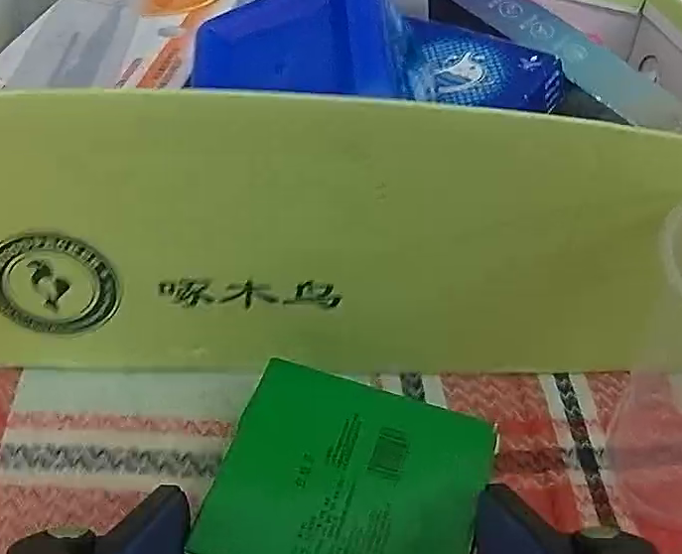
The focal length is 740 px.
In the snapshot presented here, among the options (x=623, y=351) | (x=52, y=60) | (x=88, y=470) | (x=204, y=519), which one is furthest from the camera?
(x=623, y=351)

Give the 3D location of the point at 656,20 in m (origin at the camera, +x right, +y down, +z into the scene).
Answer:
(0.138, -0.114, 0.289)

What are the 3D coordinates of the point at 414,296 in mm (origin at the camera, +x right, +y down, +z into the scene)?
(19, 5, 192)

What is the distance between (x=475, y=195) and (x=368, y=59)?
40 mm

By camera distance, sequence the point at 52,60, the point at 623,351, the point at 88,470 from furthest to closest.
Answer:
the point at 623,351 > the point at 52,60 > the point at 88,470

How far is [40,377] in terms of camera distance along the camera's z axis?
0.19 meters

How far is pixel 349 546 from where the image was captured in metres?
0.15

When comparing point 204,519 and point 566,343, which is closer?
point 204,519

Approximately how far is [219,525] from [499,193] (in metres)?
0.10

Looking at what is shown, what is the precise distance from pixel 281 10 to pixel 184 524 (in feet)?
0.41

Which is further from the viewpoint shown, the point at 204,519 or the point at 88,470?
the point at 88,470

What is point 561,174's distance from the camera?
0.17 m

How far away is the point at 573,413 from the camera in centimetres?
21.4

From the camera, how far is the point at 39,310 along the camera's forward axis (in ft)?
0.59

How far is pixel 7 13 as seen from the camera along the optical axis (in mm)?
247

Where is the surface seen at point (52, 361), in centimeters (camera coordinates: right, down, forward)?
(-8.0, 2.3, 19.2)

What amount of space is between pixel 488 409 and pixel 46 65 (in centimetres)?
16.3

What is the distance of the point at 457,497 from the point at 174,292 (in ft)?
0.28

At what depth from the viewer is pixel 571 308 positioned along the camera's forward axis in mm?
201

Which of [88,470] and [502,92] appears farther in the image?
[502,92]

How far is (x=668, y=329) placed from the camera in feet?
0.50

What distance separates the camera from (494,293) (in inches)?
7.64

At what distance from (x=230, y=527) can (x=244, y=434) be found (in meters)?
0.02
